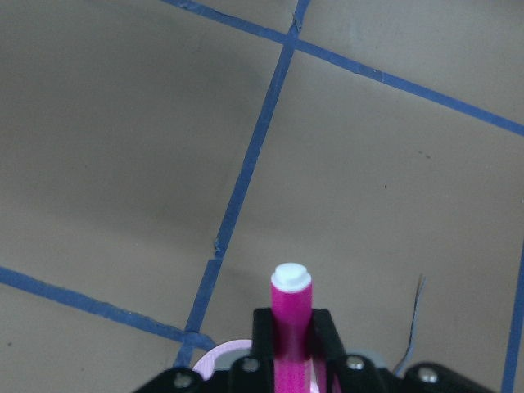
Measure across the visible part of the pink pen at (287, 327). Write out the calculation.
Physical size ≈ 1.2 cm
Edges: (275, 327), (307, 327)
Apparent size = 307 - 275 = 32 px
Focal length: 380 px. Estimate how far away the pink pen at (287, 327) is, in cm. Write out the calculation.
Distance from the camera = focal length · physical size / apparent size = 380 · 1.2 / 32 = 14.2 cm
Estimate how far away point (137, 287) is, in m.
0.267
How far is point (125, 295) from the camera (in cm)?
26.4
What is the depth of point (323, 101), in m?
0.316
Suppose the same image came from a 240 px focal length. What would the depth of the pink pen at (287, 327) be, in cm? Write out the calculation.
Distance from the camera = focal length · physical size / apparent size = 240 · 1.2 / 32 = 9.0 cm
